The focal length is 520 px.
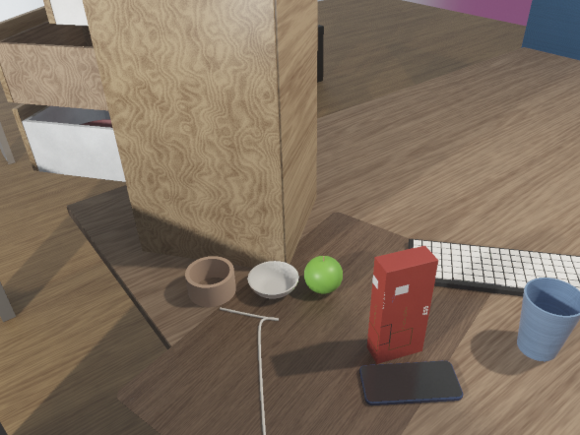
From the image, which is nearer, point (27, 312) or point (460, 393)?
point (460, 393)

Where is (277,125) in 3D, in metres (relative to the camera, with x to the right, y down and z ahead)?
(-0.021, -0.152, 0.851)

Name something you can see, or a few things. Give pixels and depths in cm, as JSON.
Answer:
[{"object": "bowl", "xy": [273, 279], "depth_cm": 100.9}, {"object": "box", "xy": [401, 302], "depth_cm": 77.1}, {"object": "cup", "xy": [544, 326], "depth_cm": 78.5}]

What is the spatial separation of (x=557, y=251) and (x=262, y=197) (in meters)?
0.62

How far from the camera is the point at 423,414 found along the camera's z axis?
2.491ft

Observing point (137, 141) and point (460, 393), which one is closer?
point (460, 393)

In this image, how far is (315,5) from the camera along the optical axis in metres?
0.99

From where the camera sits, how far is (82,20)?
0.85 m

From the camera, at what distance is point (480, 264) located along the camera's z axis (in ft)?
3.32

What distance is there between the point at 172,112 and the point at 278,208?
0.25 metres

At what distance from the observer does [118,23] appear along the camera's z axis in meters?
0.82

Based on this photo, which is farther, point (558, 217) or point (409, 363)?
point (558, 217)

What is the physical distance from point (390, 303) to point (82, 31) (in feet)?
2.95

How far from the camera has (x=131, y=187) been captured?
1008mm

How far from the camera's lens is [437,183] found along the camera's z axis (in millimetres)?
1300

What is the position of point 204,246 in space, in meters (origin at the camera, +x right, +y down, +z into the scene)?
(-0.174, 0.059, 1.046)

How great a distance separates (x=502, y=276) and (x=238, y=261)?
51.2 centimetres

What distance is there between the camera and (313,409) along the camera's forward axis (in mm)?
769
